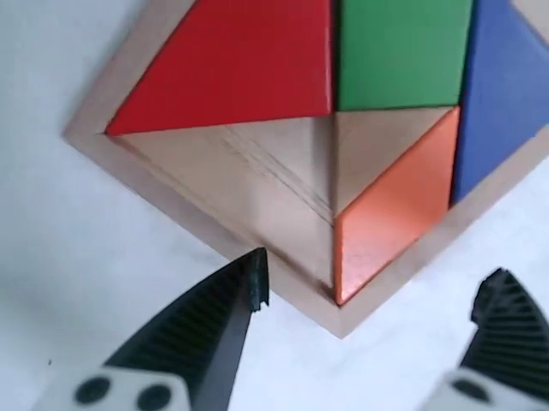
| point [316, 107] z distance from camera | 11.7 centimetres. |
| point [280, 178] distance to camera | 13.1 centimetres. |
| farther target (point [482, 237], point [304, 46]) | Point [482, 237]. |
